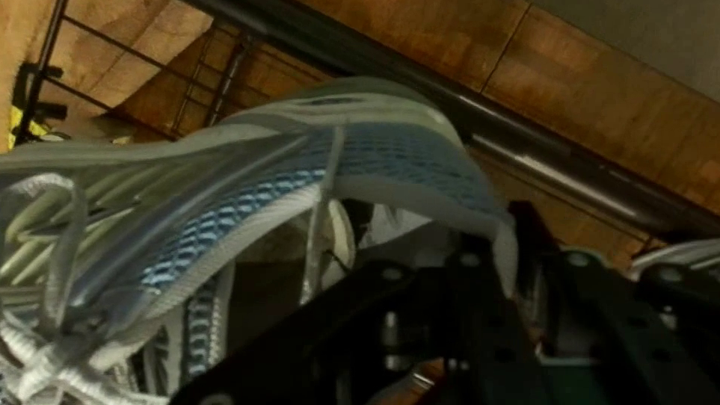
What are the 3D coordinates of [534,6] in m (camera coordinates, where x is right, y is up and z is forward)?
(0.166, 0.187, 0.508)

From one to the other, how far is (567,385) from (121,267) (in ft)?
0.334

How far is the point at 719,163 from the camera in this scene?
522mm

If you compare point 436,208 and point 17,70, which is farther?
point 17,70

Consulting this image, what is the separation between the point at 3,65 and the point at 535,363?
2.132ft

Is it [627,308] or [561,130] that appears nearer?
[627,308]

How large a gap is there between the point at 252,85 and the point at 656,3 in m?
0.995

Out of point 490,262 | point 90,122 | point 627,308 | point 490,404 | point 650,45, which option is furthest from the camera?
point 650,45

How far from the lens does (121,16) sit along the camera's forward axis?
549 mm

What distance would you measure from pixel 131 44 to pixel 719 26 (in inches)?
46.56

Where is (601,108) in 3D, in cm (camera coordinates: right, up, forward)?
(23.8, 9.3, 52.6)

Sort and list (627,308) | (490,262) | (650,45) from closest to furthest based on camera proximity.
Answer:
(627,308) < (490,262) < (650,45)

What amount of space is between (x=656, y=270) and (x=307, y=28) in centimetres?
17.4

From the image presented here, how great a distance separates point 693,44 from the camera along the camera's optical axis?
1.152 metres

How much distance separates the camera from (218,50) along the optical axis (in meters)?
0.556

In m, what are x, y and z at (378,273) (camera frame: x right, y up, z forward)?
(0.004, -0.015, 0.120)

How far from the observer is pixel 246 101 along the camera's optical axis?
573 millimetres

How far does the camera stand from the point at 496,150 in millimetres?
237

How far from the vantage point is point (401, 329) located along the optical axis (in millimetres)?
120

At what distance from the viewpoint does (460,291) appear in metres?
0.112

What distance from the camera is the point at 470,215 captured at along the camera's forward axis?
0.140m

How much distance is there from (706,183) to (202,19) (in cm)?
52.2

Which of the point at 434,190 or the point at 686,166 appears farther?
the point at 686,166
